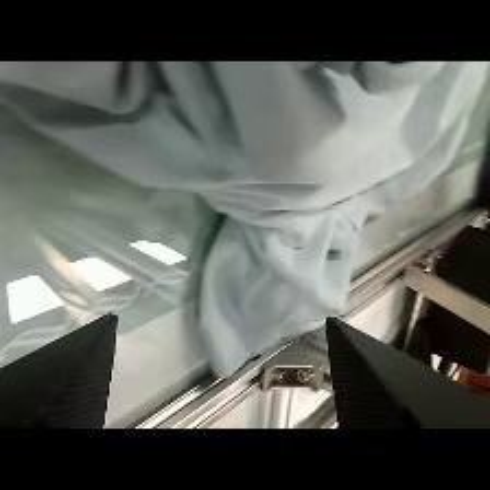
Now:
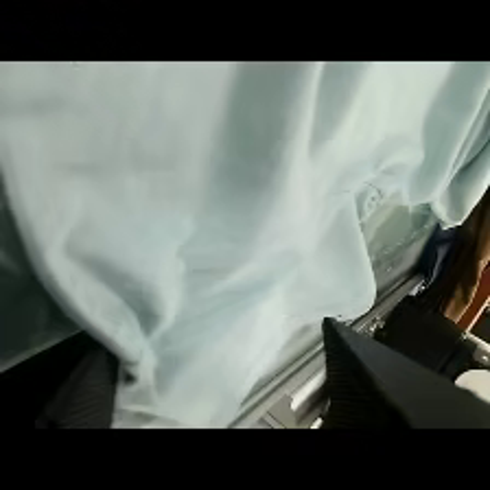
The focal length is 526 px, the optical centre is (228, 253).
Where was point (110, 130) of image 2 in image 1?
out of view
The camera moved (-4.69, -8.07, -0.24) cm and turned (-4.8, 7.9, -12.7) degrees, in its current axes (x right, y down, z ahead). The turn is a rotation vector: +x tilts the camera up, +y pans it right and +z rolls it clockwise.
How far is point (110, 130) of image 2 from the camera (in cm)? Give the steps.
Same point in image 1: out of view, so can't triangulate
Depth ~ 12.4 cm
